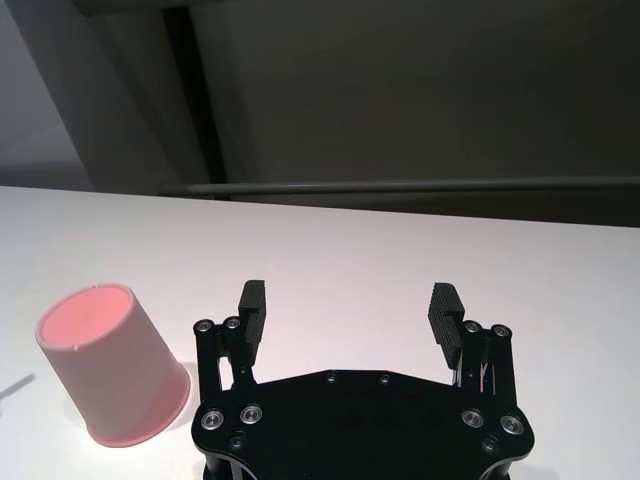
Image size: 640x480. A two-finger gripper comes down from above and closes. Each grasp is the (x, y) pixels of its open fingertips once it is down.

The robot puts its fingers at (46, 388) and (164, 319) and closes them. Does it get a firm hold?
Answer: Yes

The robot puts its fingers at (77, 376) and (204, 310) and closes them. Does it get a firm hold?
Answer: No

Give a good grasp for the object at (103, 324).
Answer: [[40, 394], [169, 318]]

